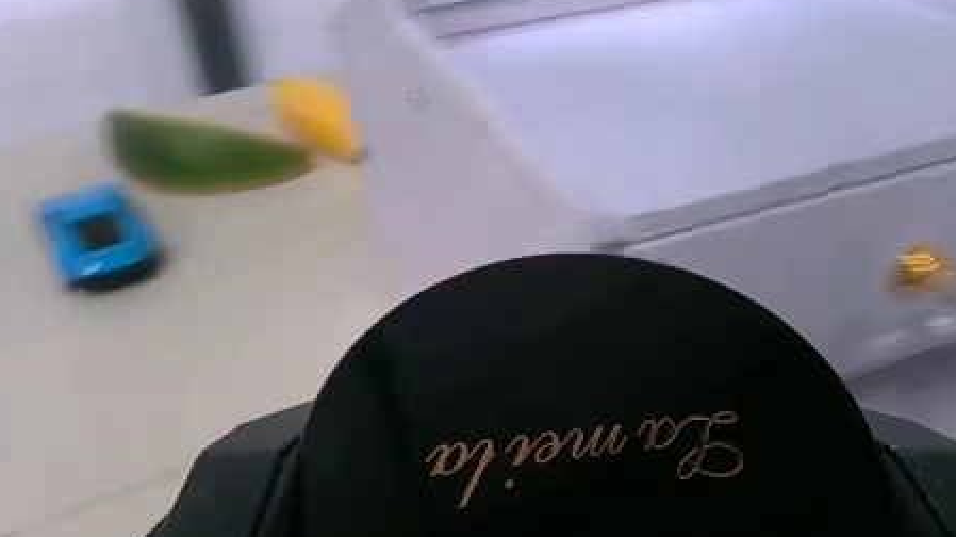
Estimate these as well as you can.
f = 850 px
Q1. From this vantage point, how far off is the small blue toy car at (101, 241) (inches)? A rough figure will do.
A1. 15

Q2. Measured side to side, is the small blue toy car at (101, 241) larger than 3 inches? (Y/N)
A2. N

Q3. What is the true 3D distance from the small blue toy car at (101, 241) to the black-lidded compact at (588, 521) (inches)? A rough figure will do.
A3. 15

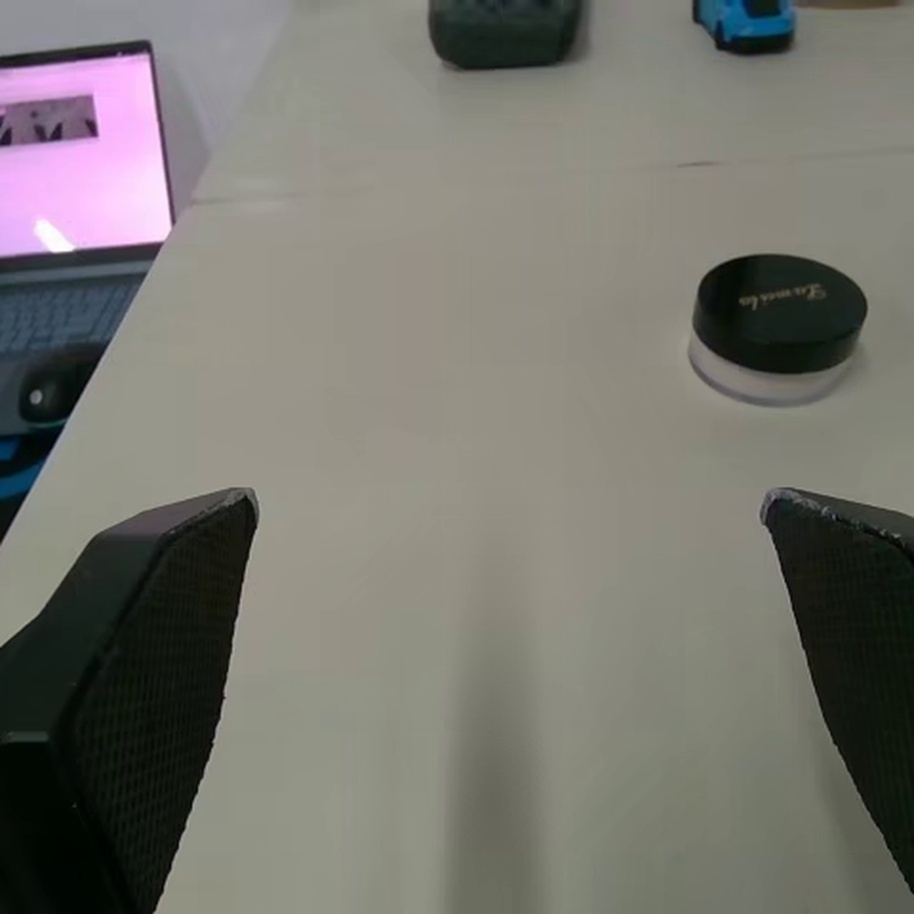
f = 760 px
Q4. From this vantage point, how far off is the small blue toy car at (774, 33) (inches)? A rough figure will do.
A4. 18

Q5. What is the true 3D distance from the small blue toy car at (774, 33) to the black-lidded compact at (777, 318) (inches)? A rough figure will do.
A5. 12

